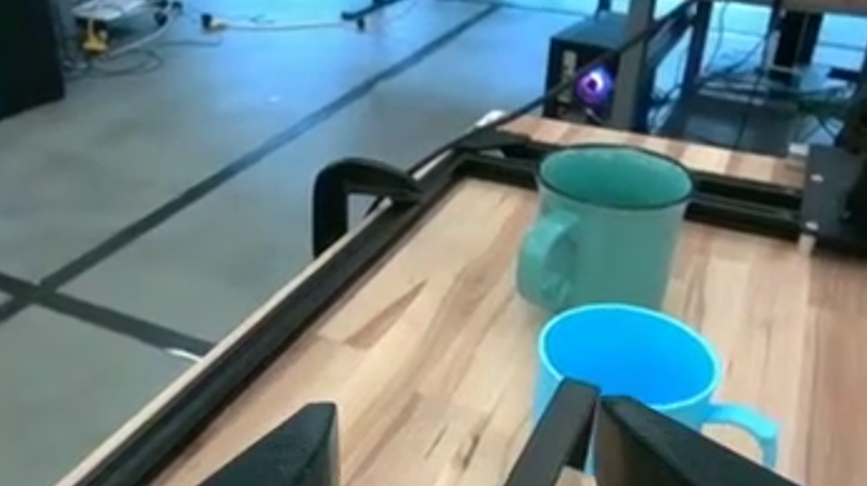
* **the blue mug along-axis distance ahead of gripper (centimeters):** 30.1
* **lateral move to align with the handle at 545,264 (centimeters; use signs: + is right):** +9.2
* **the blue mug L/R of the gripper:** right
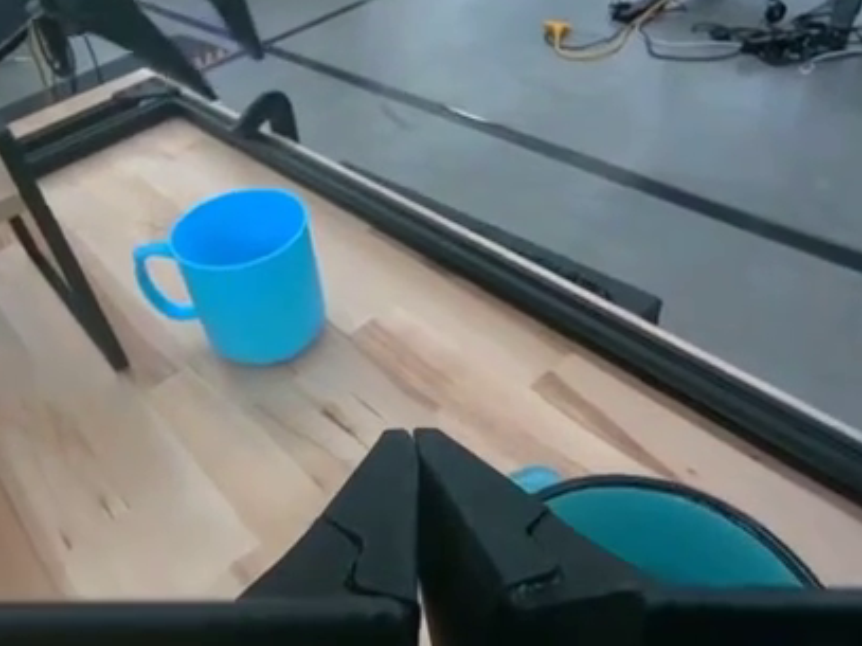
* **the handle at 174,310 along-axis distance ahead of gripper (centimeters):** 35.3
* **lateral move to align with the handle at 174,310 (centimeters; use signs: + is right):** -12.4
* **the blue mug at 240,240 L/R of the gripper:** left
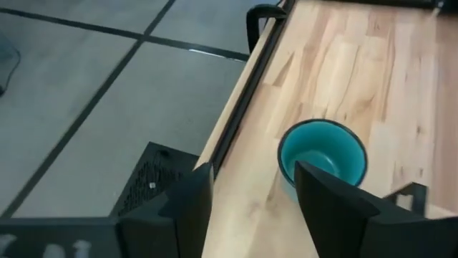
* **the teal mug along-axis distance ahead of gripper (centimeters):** 24.2
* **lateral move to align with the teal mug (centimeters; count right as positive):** +12.7
